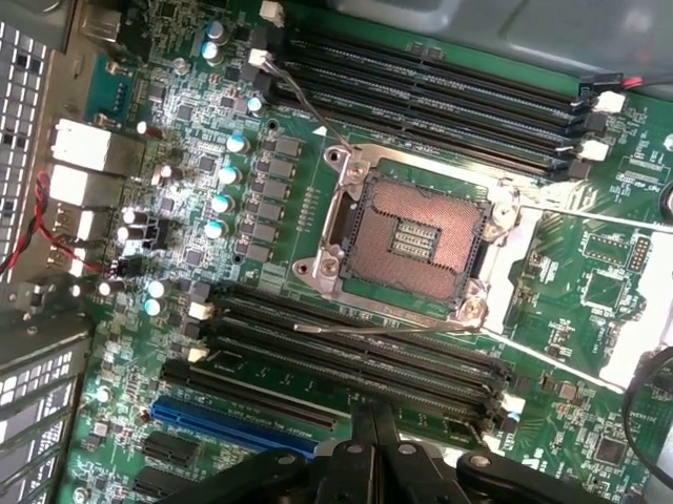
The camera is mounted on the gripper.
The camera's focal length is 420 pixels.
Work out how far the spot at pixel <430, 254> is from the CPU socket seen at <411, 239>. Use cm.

1.1

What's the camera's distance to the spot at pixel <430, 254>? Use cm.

19.7

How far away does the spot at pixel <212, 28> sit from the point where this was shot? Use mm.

187

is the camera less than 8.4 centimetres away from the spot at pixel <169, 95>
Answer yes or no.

No.

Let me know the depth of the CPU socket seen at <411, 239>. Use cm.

19.7

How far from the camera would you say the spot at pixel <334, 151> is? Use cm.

19.8

